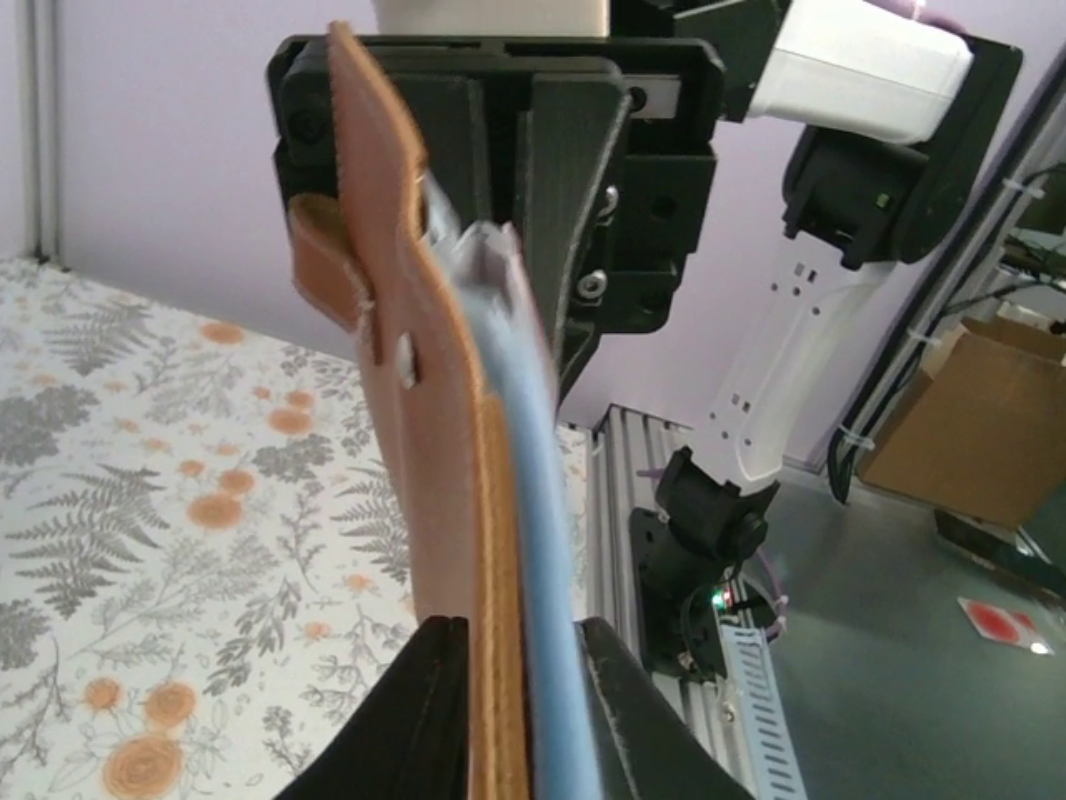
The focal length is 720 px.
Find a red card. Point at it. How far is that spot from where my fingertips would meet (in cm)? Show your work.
Where the fingertips would meet: at (519, 659), depth ≈ 9.5 cm
Red card: at (1005, 625), depth ≈ 75.9 cm
Ahead = object depth - fingertip depth = 75.9 - 9.5 = 66.4 cm
Right of the fingertips ≈ 52.9 cm
Down from the fingertips ≈ 20.8 cm
Total distance = √(ahead² + right² + down²) = √(66.4² + 52.9² + 20.8²) = 87.4 cm
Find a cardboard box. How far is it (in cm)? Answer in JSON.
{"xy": [1000, 417], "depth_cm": 87.2}
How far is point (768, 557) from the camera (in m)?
0.747
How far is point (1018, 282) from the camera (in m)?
0.771
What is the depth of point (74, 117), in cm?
80.1
